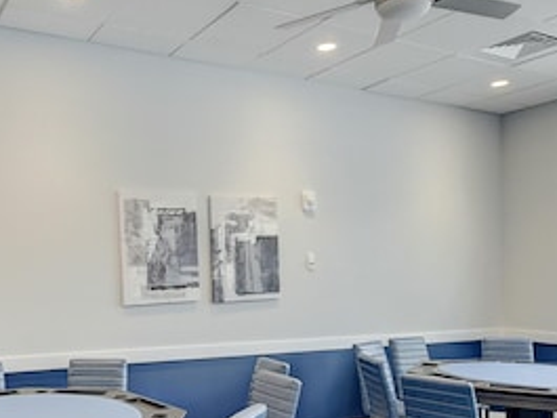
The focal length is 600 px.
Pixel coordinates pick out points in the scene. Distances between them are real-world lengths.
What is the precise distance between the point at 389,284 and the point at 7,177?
3.57m

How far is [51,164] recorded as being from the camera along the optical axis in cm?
404

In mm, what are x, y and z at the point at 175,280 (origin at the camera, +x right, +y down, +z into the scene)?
(-790, 544, 4469)

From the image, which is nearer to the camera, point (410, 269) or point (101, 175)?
point (101, 175)

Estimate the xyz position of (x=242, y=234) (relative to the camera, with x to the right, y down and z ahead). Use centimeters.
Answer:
(-31, 21, 489)

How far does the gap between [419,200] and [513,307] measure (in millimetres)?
1616

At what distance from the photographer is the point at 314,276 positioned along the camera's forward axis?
5.31 meters

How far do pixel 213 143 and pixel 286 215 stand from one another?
0.89 meters

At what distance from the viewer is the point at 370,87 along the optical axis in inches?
226

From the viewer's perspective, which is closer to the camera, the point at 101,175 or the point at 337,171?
the point at 101,175

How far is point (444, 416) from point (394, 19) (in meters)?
2.04

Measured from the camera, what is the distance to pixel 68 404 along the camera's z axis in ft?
9.23

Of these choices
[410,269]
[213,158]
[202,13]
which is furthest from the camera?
[410,269]

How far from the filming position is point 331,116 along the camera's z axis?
18.4 feet

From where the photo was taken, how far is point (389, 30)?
3.50m

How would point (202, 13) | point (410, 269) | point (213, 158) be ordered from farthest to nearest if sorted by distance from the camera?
point (410, 269), point (213, 158), point (202, 13)

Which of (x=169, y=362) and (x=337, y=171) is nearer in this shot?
(x=169, y=362)

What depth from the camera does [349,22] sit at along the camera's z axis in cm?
427

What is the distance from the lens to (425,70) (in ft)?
17.5

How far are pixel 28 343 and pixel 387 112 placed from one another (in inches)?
152

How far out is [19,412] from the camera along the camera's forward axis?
261 centimetres

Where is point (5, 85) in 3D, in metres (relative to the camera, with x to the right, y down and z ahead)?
(-1.83, -0.83, 3.90)

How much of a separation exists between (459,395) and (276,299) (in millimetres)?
2107
